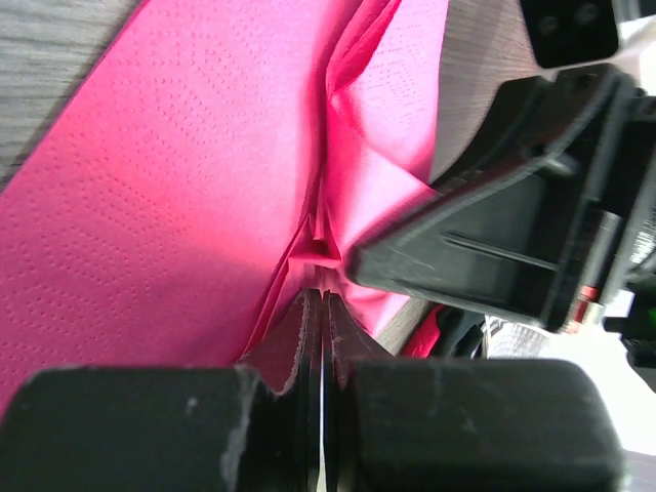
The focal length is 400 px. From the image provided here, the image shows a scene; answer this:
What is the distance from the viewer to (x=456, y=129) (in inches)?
8.84

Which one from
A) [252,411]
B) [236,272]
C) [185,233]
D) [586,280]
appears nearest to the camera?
[252,411]

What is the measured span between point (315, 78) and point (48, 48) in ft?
0.236

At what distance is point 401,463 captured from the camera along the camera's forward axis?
0.096 feet

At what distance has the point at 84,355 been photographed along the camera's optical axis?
0.300 feet

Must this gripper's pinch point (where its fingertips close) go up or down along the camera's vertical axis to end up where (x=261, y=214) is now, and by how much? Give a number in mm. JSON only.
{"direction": "up", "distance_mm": 28}

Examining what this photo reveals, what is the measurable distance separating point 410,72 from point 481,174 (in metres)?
0.045

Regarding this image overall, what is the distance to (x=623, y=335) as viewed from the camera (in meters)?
0.225

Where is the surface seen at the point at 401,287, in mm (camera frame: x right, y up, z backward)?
(25, -13, -138)

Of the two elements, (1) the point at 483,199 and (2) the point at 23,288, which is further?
(1) the point at 483,199

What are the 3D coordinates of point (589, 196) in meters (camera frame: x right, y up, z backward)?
(0.095, 0.019, -0.145)

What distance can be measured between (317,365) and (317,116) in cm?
8.1

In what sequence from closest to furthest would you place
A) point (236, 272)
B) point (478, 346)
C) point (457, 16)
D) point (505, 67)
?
point (236, 272)
point (457, 16)
point (505, 67)
point (478, 346)

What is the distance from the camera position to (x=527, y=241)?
155 mm

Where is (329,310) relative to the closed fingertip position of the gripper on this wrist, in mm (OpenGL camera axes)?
(3, 0, 30)

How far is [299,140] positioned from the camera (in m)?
0.126

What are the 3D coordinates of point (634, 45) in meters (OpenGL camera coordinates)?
(0.127, 0.084, -0.166)

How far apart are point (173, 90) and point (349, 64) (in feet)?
0.191

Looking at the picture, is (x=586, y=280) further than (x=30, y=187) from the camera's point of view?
Yes

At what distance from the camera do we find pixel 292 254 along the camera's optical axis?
0.465 feet

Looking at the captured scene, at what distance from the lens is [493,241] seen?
0.490 ft

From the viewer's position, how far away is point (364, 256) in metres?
0.132

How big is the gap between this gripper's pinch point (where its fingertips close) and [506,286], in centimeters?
7.4

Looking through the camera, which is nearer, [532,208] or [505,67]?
[532,208]

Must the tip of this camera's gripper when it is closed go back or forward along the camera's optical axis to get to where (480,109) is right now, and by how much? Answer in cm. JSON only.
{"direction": "forward", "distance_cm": 9.5}

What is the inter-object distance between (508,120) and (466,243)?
0.202ft

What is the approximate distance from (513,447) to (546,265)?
5.41 inches
